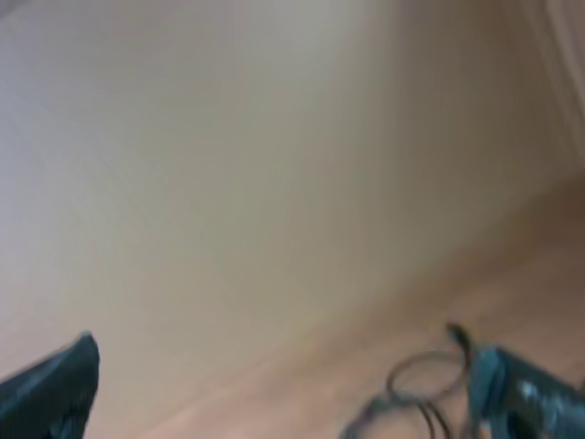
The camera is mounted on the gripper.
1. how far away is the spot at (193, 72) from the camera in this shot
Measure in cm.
64.1
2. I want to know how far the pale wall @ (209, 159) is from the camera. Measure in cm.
68.1
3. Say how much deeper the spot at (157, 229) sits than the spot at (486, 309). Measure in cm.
12.8
